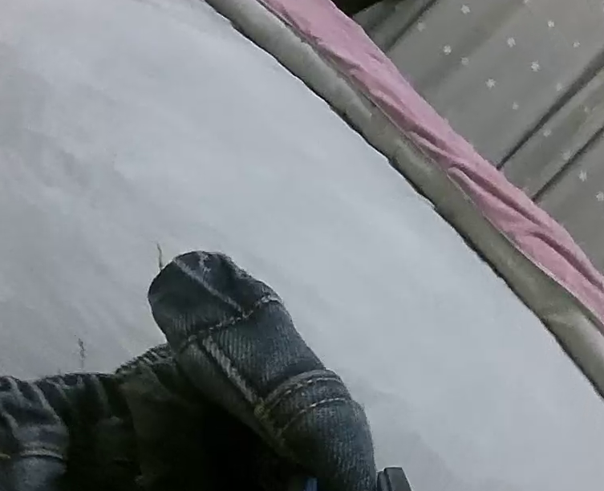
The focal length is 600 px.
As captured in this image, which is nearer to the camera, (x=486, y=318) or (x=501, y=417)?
(x=501, y=417)

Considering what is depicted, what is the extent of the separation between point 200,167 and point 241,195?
0.044m

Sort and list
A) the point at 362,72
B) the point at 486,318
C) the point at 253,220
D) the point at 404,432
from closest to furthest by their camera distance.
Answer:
the point at 404,432, the point at 253,220, the point at 486,318, the point at 362,72

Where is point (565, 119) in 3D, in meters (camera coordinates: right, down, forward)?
(1.009, -0.522, 2.144)

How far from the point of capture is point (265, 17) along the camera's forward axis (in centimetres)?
107.5

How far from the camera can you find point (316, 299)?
1.504 ft

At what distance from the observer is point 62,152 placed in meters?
0.378

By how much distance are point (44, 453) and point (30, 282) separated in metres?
0.122

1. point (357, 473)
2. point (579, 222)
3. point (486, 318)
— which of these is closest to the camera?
point (357, 473)

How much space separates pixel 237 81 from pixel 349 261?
1.151 ft

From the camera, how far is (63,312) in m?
0.274

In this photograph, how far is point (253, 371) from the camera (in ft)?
0.459

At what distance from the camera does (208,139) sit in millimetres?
558

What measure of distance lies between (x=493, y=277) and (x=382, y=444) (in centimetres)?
63.5

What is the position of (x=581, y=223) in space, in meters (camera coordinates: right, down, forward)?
(1.094, -0.114, 2.190)

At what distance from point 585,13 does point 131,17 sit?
1.984 meters

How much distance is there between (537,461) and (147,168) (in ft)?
1.427

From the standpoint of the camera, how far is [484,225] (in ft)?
3.222

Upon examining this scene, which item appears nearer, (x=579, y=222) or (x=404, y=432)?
(x=404, y=432)

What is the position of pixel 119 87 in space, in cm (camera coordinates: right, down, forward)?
(-16.7, -14.9, 52.2)

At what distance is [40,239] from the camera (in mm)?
301

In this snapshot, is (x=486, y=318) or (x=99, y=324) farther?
(x=486, y=318)

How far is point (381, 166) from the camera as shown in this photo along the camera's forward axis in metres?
0.966
